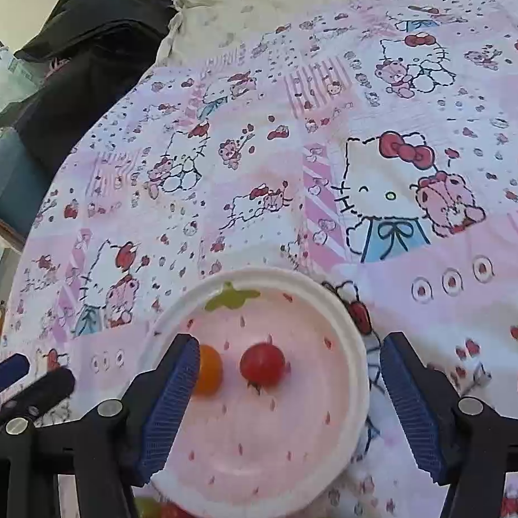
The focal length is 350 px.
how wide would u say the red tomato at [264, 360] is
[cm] 3.2 centimeters
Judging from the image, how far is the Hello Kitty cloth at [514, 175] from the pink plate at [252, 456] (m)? 0.289 meters
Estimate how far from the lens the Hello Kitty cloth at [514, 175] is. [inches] 8.7 inches
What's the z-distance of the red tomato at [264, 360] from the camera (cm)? 23.3 centimeters
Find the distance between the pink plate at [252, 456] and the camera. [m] 0.219 meters
